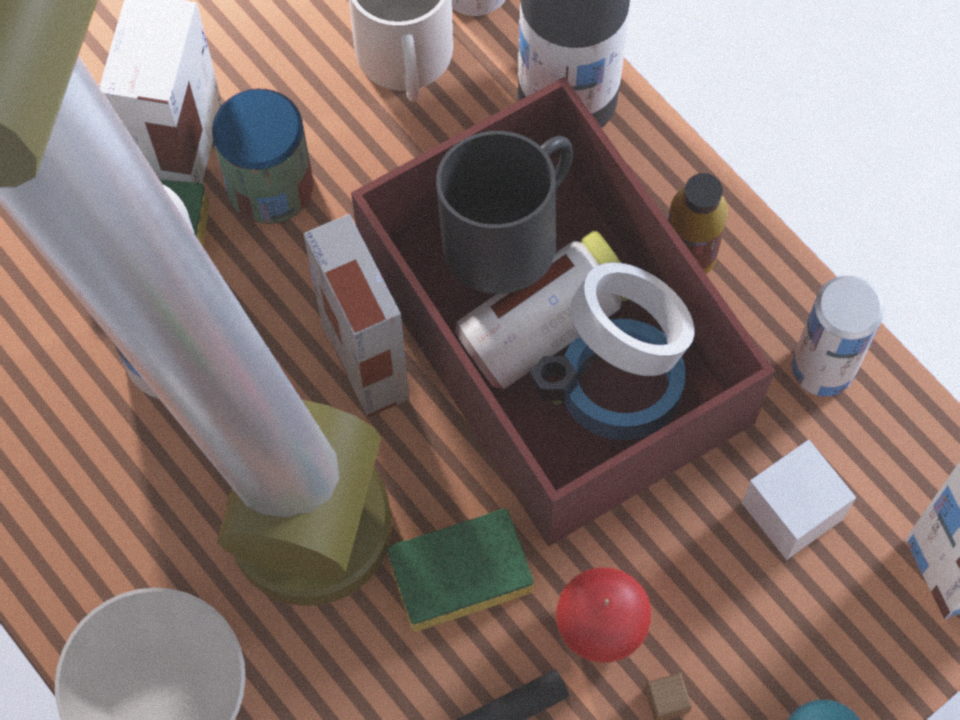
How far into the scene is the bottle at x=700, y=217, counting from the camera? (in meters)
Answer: 1.57 m.
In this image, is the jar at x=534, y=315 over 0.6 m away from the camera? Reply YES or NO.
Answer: YES.
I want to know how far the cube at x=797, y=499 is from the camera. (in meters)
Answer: 1.53 m.
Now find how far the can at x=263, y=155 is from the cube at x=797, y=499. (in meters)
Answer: 0.50 m.
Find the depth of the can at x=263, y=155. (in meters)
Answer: 1.58 m.
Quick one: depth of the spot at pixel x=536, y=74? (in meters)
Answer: 1.63 m.
